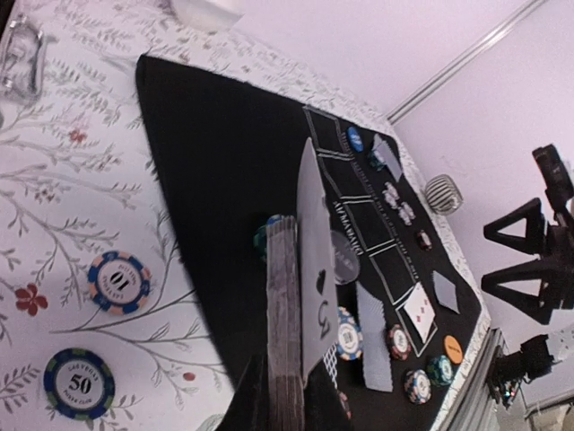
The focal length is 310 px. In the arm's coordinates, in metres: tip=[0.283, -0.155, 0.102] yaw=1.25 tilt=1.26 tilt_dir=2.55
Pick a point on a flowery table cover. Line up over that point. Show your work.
Flowery table cover: at (81, 195)
Going straight down, the gripper lands at: (176, 386)
Offset right in the image ≈ -0.093 m
Offset up in the image ≈ 0.100 m
Image right, in the arm's axes = (cos(yaw), sin(yaw)) = (cos(1.25), sin(1.25)) = (0.315, 0.949)
Image up, in the arm's axes = (-sin(yaw), cos(yaw)) = (-0.949, 0.315)
Move = offset right × image right + offset up × image up = -0.093 × (0.315, 0.949) + 0.100 × (-0.949, 0.315) = (-0.124, -0.057) m
Target = tip + move = (0.283, -0.155) + (-0.124, -0.057) = (0.159, -0.212) m
Length of the move = √((-0.124)² + (-0.057)²) = 0.136 m
Already lined up (within 0.02 m)? 0.136 ≥ 0.02, so no
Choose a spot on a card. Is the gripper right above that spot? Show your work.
Card: at (419, 310)
Going straight down, the gripper lands at: (176, 386)
Offset right in the image ≈ 0.317 m
Offset up in the image ≈ 0.125 m
Image right, in the arm's axes = (cos(yaw), sin(yaw)) = (cos(1.25), sin(1.25)) = (0.315, 0.949)
Image up, in the arm's axes = (-sin(yaw), cos(yaw)) = (-0.949, 0.315)
Move = offset right × image right + offset up × image up = 0.317 × (0.315, 0.949) + 0.125 × (-0.949, 0.315) = (-0.019, 0.340) m
Target = tip + move = (0.283, -0.155) + (-0.019, 0.340) = (0.264, 0.185) m
Length of the move = √((-0.019)² + 0.340²) = 0.341 m
Lined up (within 0.02 m)? 0.341 ≥ 0.02, so no
